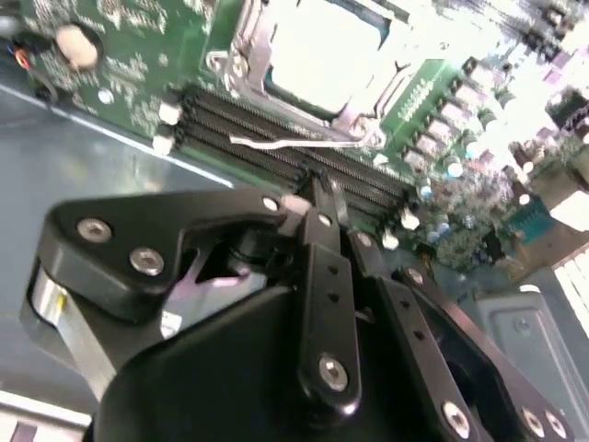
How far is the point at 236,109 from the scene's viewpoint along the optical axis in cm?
19.9

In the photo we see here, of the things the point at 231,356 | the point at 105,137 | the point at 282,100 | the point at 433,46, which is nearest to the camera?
the point at 231,356

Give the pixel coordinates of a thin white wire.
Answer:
[294,144]

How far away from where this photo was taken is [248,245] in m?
0.110

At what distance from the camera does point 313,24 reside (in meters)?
0.161

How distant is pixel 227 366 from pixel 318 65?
14.8 cm

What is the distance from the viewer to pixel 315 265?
0.092m

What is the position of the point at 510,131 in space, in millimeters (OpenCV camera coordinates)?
(114, -46, 190)

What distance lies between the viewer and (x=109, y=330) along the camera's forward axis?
6.9 cm

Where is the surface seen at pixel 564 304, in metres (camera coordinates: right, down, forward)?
(0.142, 0.045, 0.188)

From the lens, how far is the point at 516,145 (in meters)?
0.195

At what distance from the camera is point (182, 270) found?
9.6 centimetres

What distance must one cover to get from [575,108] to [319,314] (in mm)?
176

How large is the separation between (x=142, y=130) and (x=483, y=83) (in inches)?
7.35

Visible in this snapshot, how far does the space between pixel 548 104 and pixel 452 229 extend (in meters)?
0.091

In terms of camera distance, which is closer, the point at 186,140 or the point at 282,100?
the point at 282,100

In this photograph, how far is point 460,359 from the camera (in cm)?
10.0

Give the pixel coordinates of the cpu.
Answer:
(321, 45)

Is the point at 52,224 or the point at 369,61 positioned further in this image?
the point at 369,61
